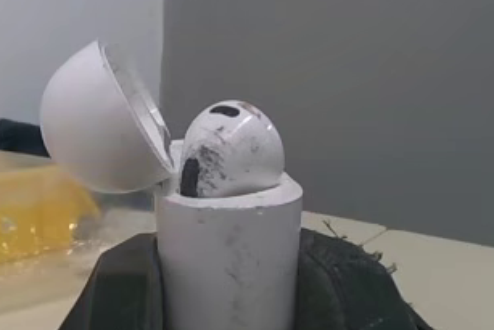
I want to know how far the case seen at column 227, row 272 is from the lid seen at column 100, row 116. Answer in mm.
26
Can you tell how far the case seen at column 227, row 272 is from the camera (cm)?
8.1
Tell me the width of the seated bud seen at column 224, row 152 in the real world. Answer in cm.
1.3
